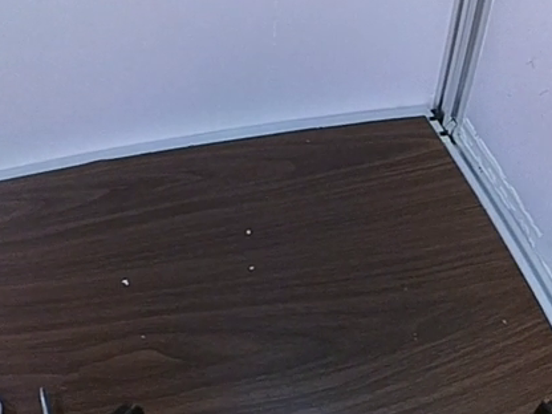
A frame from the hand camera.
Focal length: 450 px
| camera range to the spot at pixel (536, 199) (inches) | 15.6 |
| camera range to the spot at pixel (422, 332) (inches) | 12.3 |
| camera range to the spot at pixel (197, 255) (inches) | 14.7 |
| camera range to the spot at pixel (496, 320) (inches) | 12.2 |
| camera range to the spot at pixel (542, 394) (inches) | 10.4 |
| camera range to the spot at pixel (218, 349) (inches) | 12.4 |
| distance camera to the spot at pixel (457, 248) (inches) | 14.2 |
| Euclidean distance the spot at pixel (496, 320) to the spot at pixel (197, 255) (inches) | 9.8 |
